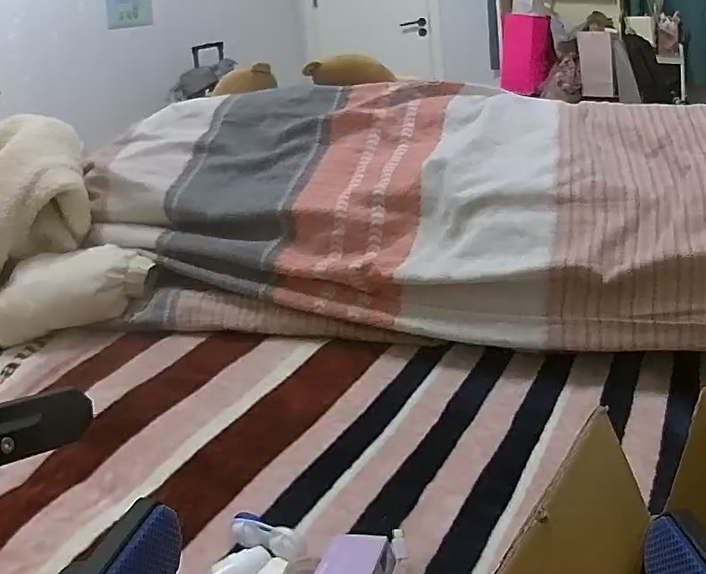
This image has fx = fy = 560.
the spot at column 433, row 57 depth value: 3013mm
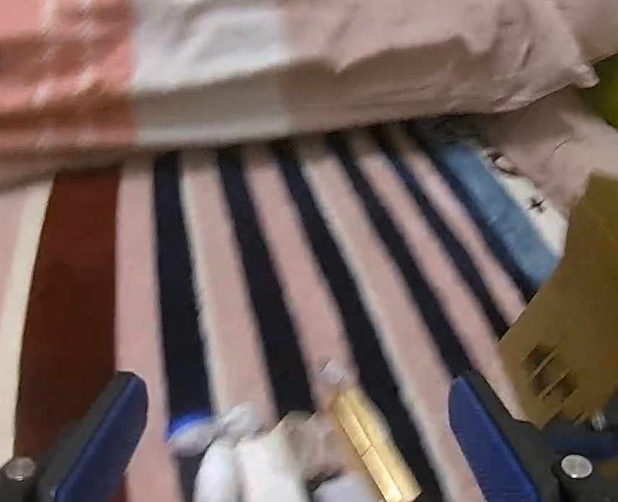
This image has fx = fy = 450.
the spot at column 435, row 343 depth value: 347mm
